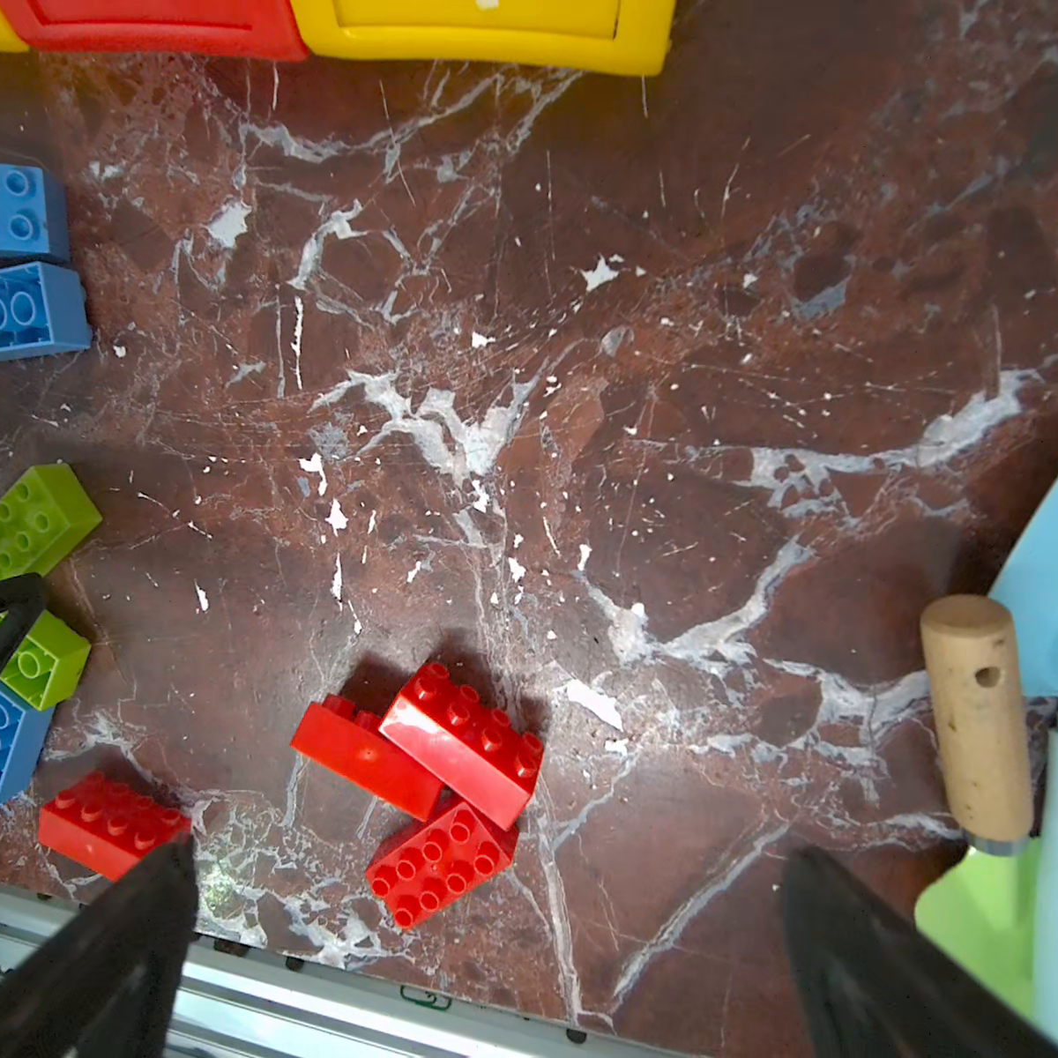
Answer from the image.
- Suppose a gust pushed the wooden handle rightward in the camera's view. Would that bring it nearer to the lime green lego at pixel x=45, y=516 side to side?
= no
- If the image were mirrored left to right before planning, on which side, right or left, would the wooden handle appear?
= left
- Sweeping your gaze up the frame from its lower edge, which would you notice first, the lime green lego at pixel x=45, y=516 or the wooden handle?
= the wooden handle
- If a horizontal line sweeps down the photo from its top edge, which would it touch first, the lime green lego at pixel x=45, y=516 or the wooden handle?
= the lime green lego
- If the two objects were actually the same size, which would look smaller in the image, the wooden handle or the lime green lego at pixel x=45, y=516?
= the lime green lego
